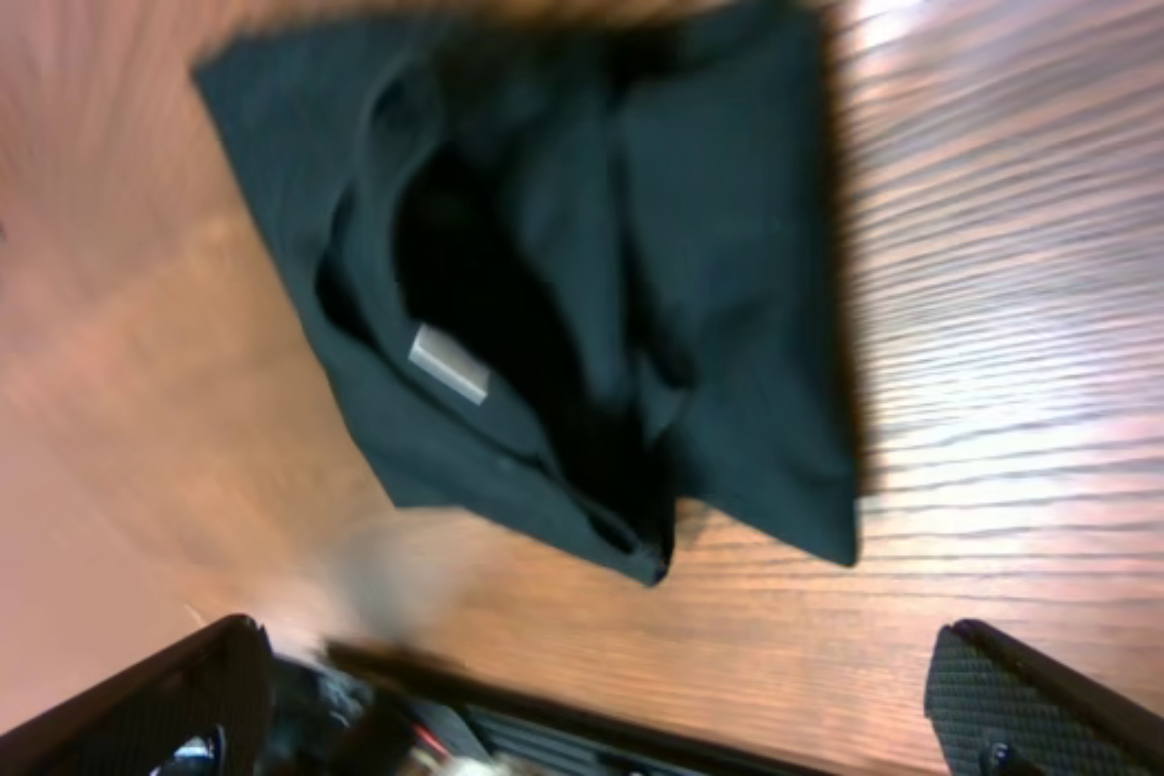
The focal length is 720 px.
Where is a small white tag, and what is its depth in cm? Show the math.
Pixel: (437, 353)
Opposite edges: (415, 338), (486, 387)
Size in pixels = √((486 − 415)² + (387 − 338)²) = 86 px
Physical size ≈ 2.4 cm
Depth = focal length × physical size / size in pixels = 720 × 2.4 / 86 = 20.1 cm
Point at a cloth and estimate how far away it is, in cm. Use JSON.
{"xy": [541, 190], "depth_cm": 19.3}
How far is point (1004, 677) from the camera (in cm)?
7.8
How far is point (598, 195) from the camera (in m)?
0.187
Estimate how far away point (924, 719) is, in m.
0.294
